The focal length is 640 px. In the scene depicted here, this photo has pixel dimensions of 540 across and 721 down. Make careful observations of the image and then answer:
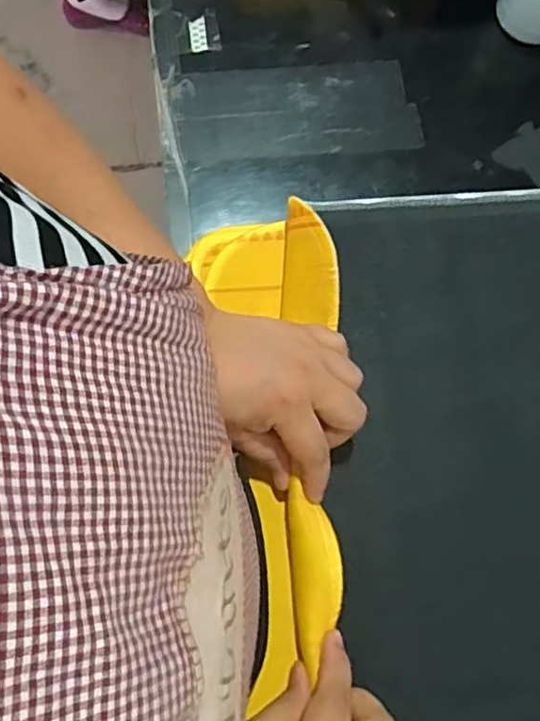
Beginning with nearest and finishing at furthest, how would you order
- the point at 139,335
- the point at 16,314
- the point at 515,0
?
1. the point at 16,314
2. the point at 139,335
3. the point at 515,0

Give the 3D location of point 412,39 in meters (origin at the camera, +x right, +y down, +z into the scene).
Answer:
(0.127, -0.287, 0.554)

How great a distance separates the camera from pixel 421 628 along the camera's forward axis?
18.41 inches

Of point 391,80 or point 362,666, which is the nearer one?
point 362,666

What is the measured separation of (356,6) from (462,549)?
462mm

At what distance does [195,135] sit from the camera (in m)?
0.522

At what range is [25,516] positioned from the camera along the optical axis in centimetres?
17.1

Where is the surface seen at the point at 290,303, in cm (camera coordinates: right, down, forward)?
(1.4, -3.9, 43.2)

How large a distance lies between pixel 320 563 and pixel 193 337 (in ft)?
0.737

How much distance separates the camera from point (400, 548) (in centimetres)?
47.2

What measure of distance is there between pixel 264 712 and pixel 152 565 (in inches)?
9.01

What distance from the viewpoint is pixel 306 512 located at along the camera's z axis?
414mm

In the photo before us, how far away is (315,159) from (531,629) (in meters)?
0.389

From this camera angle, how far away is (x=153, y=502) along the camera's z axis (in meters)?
0.209

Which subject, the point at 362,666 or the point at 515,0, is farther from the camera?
the point at 515,0

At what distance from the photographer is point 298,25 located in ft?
1.772

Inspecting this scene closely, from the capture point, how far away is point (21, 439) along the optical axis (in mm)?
173

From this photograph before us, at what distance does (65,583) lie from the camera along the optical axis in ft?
0.578

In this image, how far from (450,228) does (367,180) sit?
0.291ft

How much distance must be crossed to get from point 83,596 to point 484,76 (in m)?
0.547

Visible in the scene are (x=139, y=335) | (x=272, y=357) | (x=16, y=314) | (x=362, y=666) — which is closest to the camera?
(x=16, y=314)

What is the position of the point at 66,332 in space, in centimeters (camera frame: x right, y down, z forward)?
(-6.3, -0.9, 19.6)

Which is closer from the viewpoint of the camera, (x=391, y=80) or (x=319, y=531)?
(x=319, y=531)
